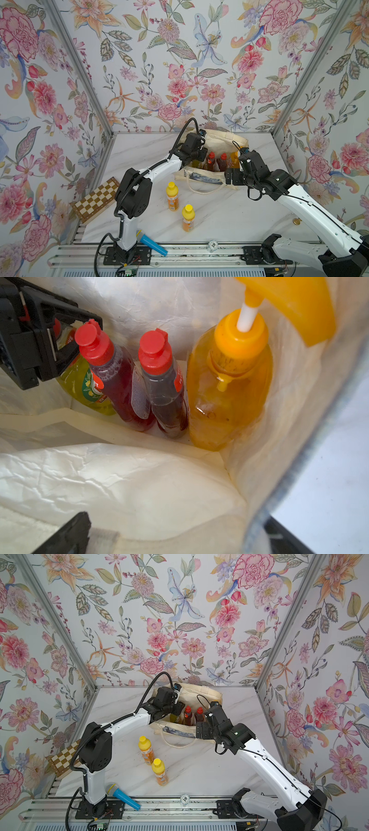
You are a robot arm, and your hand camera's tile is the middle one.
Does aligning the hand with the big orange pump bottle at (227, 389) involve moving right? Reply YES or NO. YES.
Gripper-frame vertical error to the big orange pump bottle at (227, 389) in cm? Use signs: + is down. -4.9
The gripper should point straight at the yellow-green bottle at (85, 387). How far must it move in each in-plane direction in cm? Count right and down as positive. (-13.0, -2.1)
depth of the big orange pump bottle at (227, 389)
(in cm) 14.2
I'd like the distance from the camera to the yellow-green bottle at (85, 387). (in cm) 25.7
